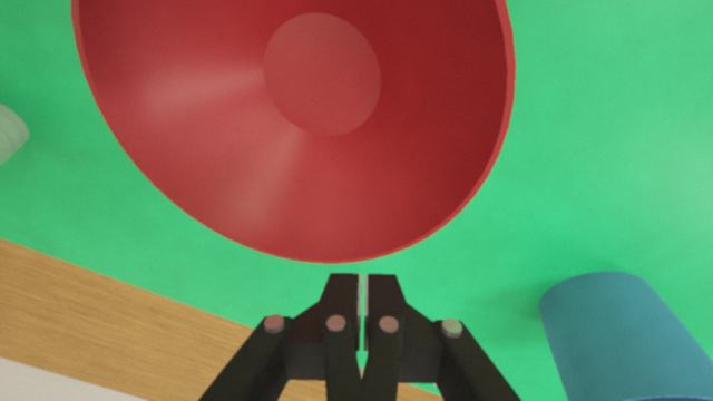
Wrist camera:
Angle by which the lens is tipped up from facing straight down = 39 deg
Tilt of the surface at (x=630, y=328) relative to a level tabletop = 89 deg
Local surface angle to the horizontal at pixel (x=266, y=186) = 49 deg
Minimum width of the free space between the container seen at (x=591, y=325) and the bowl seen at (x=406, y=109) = 152 mm
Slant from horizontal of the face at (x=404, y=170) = 49 deg
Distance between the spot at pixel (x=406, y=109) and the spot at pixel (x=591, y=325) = 196 mm
